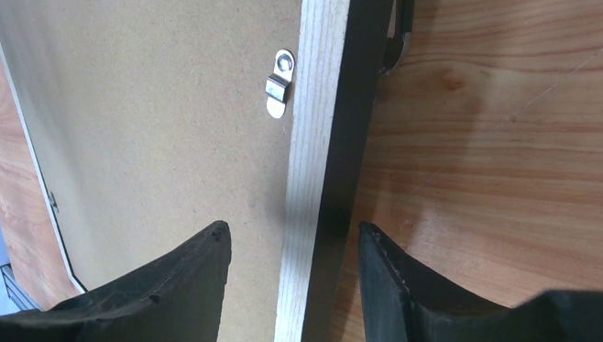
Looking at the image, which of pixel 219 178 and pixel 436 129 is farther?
pixel 219 178

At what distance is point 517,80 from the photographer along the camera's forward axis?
12.9 cm

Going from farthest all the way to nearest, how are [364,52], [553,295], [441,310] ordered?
1. [364,52]
2. [441,310]
3. [553,295]

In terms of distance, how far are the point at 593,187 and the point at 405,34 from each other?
7.8 cm

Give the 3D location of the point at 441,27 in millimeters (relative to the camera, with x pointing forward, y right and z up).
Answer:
(141, 50, 51)

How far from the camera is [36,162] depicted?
389 millimetres

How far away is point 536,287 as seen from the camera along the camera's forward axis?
138mm

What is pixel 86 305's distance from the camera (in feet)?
0.23

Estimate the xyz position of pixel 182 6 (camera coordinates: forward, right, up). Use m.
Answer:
(0.175, -0.052, 0.072)

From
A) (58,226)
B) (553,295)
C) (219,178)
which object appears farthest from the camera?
(58,226)

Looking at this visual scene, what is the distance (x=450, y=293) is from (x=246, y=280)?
0.443 feet

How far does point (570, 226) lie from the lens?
128 mm

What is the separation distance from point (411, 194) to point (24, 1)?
0.31 metres

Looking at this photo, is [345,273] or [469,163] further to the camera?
[345,273]

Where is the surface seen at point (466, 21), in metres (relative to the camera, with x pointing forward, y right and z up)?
(0.135, 0.057, 0.051)

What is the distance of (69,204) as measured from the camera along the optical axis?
1.182 ft

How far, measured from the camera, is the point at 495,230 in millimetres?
144

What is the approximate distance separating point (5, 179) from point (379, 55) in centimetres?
70.7

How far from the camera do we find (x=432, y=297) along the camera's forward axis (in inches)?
2.97

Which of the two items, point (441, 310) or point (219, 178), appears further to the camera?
point (219, 178)

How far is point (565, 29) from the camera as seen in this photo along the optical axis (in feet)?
0.39

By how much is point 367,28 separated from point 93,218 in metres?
0.30

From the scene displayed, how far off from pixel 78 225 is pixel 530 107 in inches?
14.72
